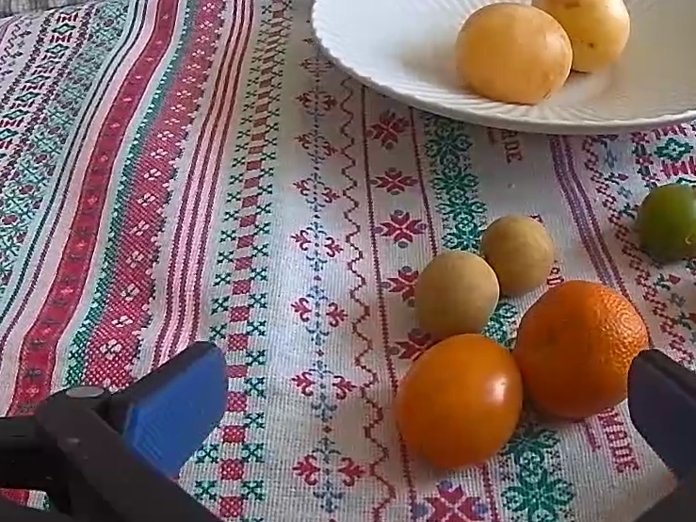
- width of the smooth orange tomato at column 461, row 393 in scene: 3.1 centimetres
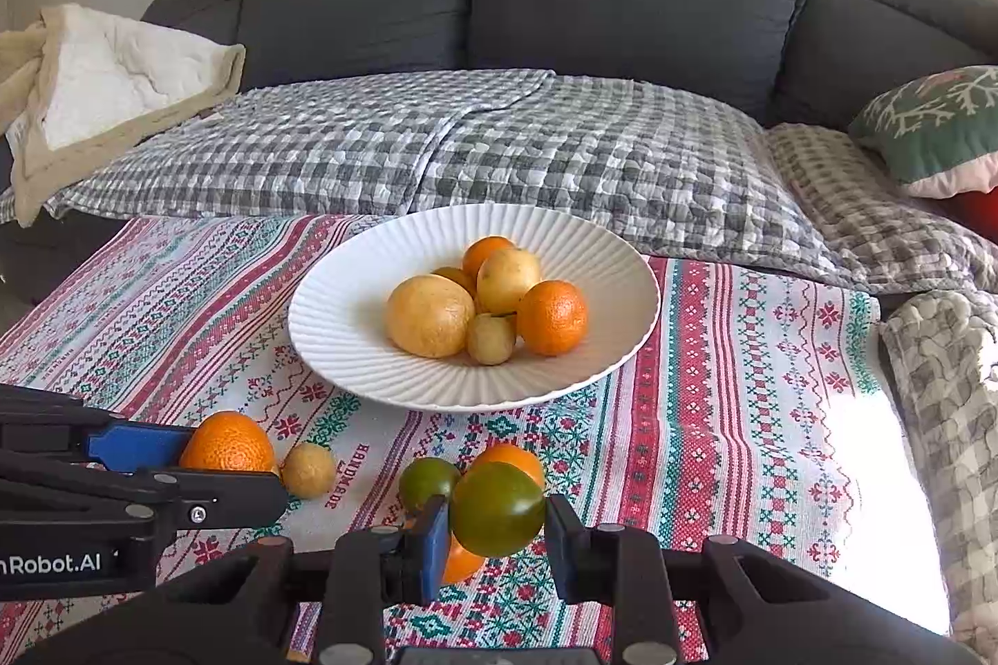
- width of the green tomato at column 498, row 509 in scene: 2.6 centimetres
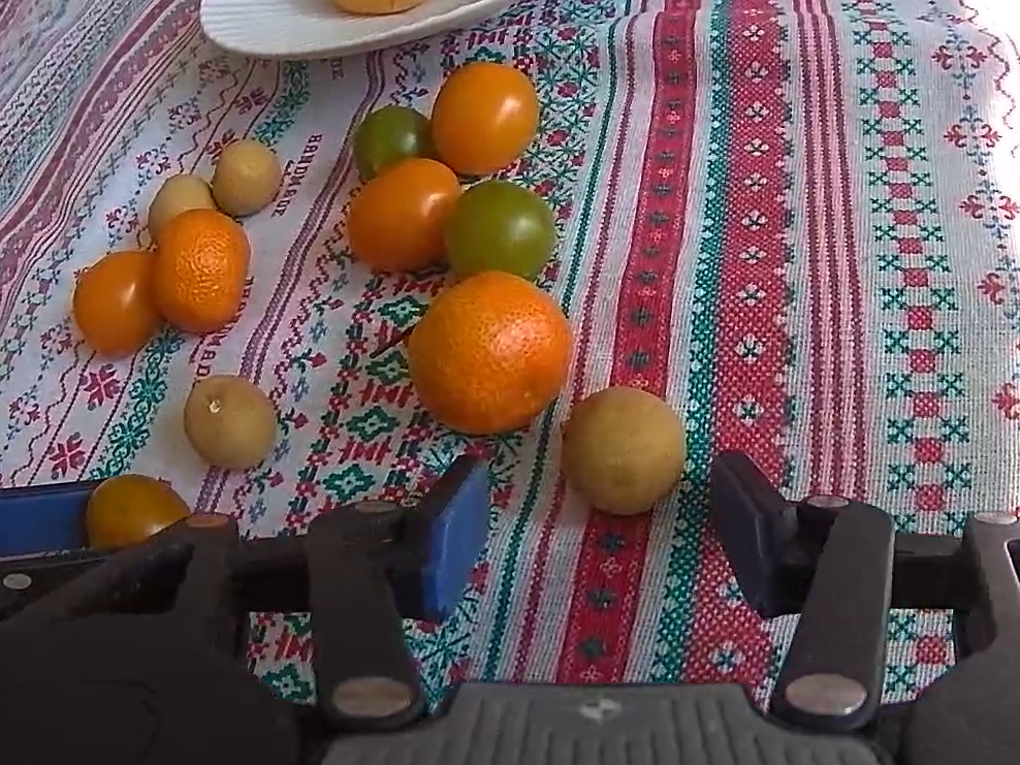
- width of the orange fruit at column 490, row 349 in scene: 3.7 centimetres
